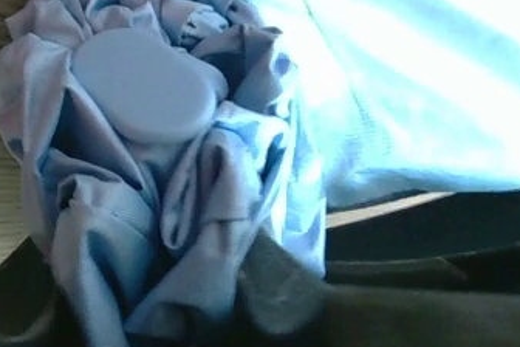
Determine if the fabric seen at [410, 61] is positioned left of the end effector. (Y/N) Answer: N.
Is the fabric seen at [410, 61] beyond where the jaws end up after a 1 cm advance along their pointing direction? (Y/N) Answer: Y.
